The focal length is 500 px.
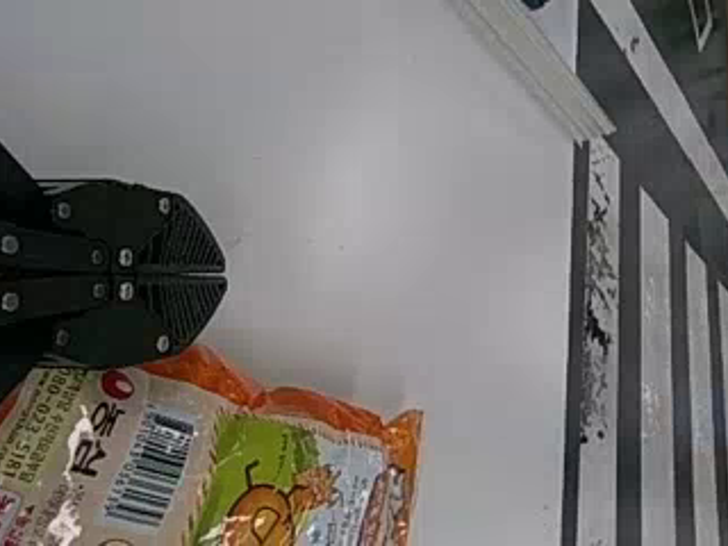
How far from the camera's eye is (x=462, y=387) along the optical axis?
0.385m

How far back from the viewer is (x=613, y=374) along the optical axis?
2421 mm

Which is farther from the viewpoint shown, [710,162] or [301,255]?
[710,162]

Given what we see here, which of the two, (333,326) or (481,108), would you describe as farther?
(481,108)

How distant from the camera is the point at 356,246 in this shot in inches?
12.94

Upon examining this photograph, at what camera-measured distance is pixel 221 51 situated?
0.914ft

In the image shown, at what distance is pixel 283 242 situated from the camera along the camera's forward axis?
290mm

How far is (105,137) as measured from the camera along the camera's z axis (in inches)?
9.07

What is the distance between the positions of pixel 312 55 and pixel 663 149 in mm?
3928

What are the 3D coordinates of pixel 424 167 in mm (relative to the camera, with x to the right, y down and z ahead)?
(48, -83, 387)

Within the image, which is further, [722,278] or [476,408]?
[722,278]

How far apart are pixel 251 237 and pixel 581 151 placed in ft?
8.336

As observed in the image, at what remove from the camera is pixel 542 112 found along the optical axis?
535 mm

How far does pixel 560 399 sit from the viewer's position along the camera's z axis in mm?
486

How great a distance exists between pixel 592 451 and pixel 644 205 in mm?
1685

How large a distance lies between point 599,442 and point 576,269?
2.629ft

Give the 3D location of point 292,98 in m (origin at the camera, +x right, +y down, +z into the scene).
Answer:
(-0.044, -0.108, 0.308)

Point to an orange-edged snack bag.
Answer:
[276,456]
